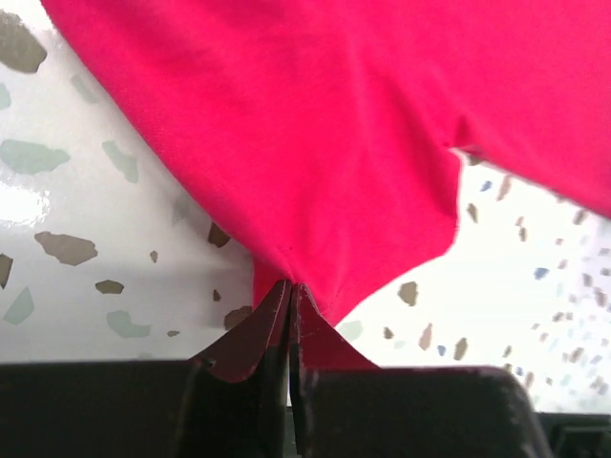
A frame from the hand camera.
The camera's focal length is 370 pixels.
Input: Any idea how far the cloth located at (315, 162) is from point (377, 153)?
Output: 3.6 centimeters
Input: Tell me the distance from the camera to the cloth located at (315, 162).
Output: 17.7 centimeters
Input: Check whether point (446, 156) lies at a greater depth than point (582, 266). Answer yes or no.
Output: no
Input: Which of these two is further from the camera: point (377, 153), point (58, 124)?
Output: point (377, 153)
